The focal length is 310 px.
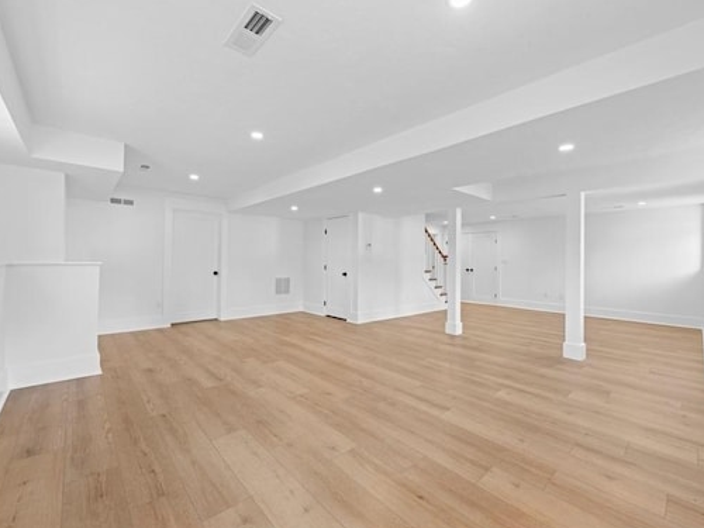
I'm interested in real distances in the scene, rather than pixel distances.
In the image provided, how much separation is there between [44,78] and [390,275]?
604 cm

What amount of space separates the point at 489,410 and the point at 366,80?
2.77 m

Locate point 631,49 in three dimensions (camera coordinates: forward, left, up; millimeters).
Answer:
(1792, -1631, 1248)

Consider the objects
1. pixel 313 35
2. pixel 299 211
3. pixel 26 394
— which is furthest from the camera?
pixel 299 211

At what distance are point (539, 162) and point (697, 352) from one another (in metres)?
3.93

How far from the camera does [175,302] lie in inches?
239

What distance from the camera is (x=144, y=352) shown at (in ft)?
13.9

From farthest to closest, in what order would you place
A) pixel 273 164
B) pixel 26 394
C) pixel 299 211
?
pixel 299 211 → pixel 273 164 → pixel 26 394

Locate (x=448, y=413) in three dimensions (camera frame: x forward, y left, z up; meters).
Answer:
(2.55, -0.80, -1.22)

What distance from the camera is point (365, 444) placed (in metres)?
2.10

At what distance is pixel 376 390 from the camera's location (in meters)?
3.00

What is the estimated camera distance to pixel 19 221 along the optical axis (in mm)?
3453

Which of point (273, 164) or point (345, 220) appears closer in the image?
point (273, 164)

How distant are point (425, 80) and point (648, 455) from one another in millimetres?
2906

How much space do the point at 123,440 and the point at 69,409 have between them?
0.89 metres

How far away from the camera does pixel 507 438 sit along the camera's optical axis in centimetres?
218

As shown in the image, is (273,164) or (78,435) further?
(273,164)

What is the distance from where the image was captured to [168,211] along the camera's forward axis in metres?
5.92

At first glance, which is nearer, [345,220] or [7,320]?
[7,320]

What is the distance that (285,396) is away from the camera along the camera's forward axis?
286cm

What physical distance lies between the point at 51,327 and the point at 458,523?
4020mm

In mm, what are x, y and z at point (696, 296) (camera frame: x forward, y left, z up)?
(5952, -6661, -623)

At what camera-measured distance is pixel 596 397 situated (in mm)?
2877
